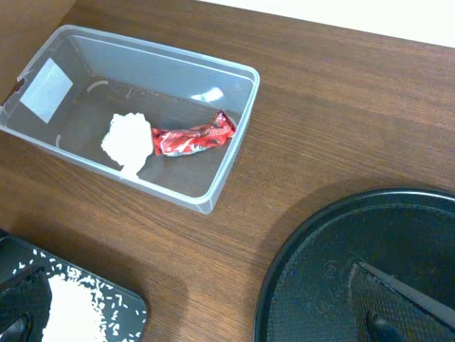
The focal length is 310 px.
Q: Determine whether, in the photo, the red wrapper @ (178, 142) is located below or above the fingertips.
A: Above.
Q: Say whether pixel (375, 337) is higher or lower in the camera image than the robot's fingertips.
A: Lower.
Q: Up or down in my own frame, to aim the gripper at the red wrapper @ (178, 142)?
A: Down.
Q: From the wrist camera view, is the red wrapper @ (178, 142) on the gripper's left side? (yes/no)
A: Yes.
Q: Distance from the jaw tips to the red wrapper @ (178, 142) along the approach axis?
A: About 33.7 centimetres.
